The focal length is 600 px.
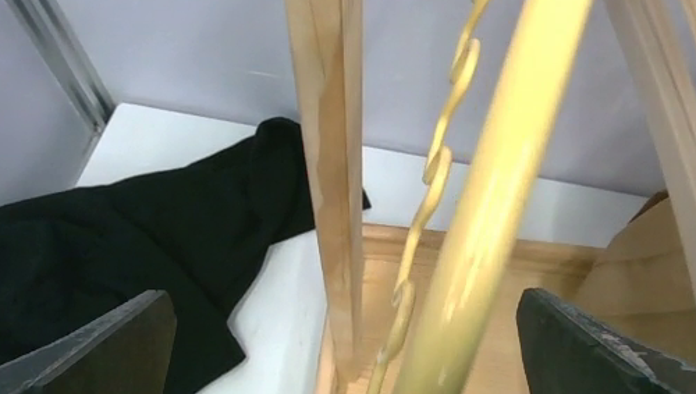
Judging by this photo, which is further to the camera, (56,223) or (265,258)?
(265,258)

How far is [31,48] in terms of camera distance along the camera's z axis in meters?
0.620

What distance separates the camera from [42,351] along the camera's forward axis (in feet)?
0.326

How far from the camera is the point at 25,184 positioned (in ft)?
2.130

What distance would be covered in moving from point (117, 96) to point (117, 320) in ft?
2.154

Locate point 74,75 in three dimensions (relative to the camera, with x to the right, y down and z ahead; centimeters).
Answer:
(-30.1, -13.2, 66.8)

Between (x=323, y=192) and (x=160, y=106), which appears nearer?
(x=323, y=192)

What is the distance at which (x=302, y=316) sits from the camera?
0.584 meters

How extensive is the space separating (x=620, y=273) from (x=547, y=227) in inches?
5.86

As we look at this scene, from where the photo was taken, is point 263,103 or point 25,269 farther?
point 263,103

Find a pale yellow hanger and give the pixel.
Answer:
(479, 210)

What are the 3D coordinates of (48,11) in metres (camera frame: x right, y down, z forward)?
(-0.296, -0.182, 0.601)

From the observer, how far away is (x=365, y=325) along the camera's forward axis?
56.7 centimetres

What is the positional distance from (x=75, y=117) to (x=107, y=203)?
0.193 m

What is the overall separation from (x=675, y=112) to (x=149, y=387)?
21.5 cm

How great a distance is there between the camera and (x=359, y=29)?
20.5cm

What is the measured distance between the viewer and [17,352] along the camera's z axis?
48.9cm

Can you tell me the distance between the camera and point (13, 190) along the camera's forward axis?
2.071 feet
